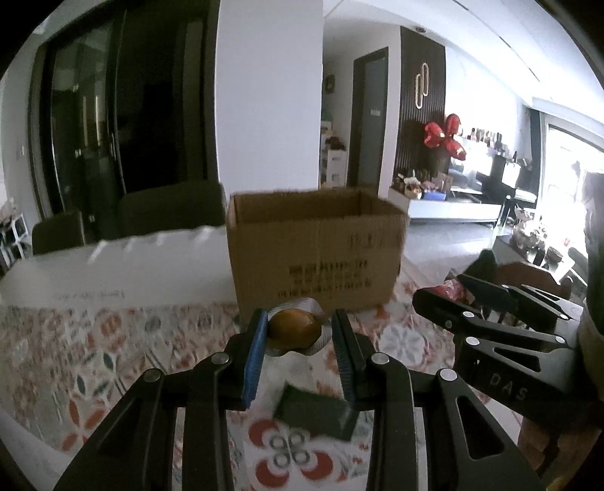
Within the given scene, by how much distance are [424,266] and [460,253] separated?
2.020 feet

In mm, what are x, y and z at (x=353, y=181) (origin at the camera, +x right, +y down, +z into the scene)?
(834, -1153, 3380)

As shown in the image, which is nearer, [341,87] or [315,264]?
[315,264]

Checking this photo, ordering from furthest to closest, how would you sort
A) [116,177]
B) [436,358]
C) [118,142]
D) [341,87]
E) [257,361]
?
[341,87] → [116,177] → [118,142] → [436,358] → [257,361]

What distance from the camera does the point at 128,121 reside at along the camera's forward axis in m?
0.98

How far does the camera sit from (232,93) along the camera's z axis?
3.204 feet

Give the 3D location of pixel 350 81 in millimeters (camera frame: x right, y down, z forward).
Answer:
(757, -2607, 2679)

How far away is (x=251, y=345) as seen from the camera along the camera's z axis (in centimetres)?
8.5

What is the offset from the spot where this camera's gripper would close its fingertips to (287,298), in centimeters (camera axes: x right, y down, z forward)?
(-1.5, 1.8, 16.6)

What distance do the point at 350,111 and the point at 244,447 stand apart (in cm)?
368.3

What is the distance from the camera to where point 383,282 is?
0.32m

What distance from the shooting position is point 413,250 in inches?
76.68

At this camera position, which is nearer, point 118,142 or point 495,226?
point 118,142

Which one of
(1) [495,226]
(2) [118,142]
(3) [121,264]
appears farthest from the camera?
(1) [495,226]

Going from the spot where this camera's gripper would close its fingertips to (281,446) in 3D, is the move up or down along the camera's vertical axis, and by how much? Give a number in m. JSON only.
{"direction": "down", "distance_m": 0.157}

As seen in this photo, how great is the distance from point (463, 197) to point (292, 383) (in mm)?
3030

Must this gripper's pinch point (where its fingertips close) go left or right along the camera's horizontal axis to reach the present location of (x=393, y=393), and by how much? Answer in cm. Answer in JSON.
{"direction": "right", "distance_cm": 2.8}

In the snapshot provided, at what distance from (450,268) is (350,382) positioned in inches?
82.93

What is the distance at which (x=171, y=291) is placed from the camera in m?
0.37

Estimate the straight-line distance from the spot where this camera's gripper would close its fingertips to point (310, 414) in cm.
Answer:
14.8

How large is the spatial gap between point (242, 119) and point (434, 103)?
217.5 cm

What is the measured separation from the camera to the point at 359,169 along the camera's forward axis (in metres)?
3.18

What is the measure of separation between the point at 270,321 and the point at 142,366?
0.846ft

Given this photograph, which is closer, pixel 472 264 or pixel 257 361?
pixel 257 361

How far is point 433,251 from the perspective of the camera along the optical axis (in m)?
1.95

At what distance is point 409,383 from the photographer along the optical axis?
0.195 feet

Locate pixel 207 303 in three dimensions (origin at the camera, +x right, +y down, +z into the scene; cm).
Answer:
(-15.0, 7.6, 35.2)
